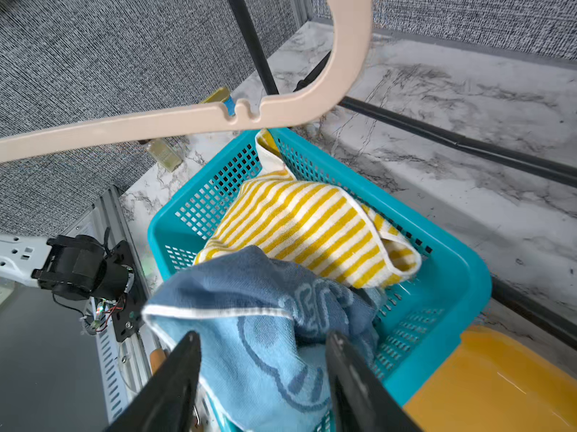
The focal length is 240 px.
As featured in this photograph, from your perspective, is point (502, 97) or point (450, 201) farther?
point (502, 97)

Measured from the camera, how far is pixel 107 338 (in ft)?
1.376

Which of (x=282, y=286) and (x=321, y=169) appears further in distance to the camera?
(x=321, y=169)

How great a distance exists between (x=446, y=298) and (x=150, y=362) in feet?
1.320

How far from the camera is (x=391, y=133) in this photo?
0.436 m

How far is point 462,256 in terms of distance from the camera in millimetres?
227

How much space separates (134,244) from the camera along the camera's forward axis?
1.670ft

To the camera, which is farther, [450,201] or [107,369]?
[107,369]

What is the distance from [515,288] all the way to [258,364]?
292 mm

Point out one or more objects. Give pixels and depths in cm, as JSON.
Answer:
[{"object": "blue towel", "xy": [255, 295], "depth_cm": 21.3}]

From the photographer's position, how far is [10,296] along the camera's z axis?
1.840 ft

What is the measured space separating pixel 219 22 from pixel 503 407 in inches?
32.32

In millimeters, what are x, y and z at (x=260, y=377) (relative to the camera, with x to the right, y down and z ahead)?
(-25, 126, 205)

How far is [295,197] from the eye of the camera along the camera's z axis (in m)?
0.311

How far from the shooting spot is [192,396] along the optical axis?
0.085m

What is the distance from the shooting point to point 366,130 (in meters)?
0.454

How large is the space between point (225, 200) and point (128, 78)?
406 millimetres

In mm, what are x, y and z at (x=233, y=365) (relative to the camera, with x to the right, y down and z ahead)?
(-49, 120, 207)
